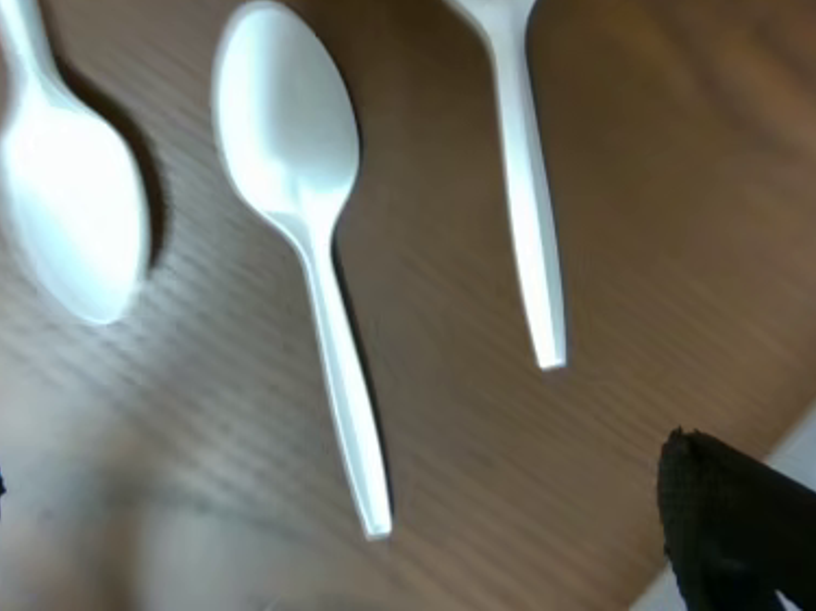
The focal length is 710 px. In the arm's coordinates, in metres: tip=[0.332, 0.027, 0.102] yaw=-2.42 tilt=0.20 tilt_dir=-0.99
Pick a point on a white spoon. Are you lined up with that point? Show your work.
White spoon: pixel (283, 114)
Where the gripper would land: (307, 237)
Offset right in the picture ≈ -0.006 m
Offset up in the picture ≈ 0.036 m
Picture right, in the arm's axes = (cos(yaw), sin(yaw)) = (cos(-2.42), sin(-2.42)) = (-0.751, -0.661)
Picture up, in the arm's axes = (-sin(yaw), cos(yaw)) = (0.661, -0.751)
Move = offset right * picture right + offset up * picture up = -0.006 * (-0.751, -0.661) + 0.036 * (0.661, -0.751) = (0.028, -0.023) m
Target = tip + move = (0.332, 0.027) + (0.028, -0.023) = (0.360, 0.004) m
Distance to move = sqrt(0.028^2 + (-0.023)^2) = 0.036 m
Lined up (within 0.02 m)? 0.036 >= 0.02, so no
